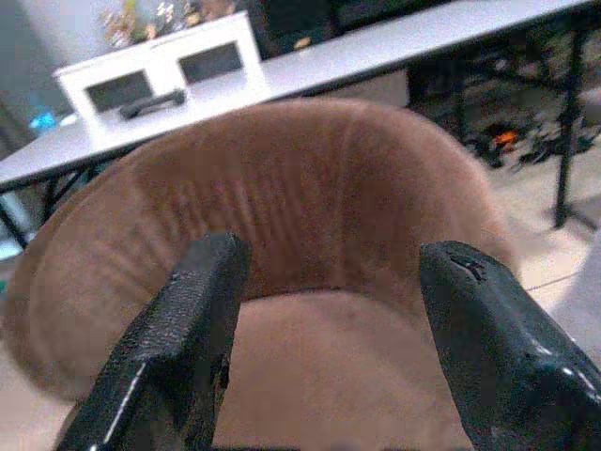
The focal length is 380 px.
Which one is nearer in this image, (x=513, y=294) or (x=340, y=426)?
(x=513, y=294)

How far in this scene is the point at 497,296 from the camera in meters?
0.070

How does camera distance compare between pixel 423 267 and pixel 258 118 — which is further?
pixel 258 118

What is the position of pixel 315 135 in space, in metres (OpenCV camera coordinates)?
(0.022, -0.162, 0.696)

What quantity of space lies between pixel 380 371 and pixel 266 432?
0.610 ft

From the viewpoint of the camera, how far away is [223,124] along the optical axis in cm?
77.1

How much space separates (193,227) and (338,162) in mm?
313

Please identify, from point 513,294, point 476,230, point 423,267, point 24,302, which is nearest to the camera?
point 513,294

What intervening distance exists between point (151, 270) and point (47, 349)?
0.207m

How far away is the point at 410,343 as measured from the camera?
0.606m

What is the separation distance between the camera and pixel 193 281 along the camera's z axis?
7.2 centimetres

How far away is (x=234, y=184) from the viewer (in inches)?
29.37

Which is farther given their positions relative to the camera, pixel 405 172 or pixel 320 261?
pixel 320 261

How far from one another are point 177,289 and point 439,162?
0.543 meters

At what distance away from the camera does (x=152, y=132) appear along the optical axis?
0.888m

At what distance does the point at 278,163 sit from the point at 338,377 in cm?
38.8

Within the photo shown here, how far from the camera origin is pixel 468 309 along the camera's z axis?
7.4 centimetres

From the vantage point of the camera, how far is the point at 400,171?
588 mm

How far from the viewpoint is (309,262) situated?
759 millimetres

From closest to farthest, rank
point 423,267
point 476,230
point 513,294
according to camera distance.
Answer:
point 513,294 < point 423,267 < point 476,230

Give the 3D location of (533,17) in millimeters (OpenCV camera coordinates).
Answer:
(552, -497, 911)

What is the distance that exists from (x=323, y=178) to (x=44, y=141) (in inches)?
40.39

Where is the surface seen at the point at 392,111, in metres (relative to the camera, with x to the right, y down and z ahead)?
(0.154, -0.195, 0.655)
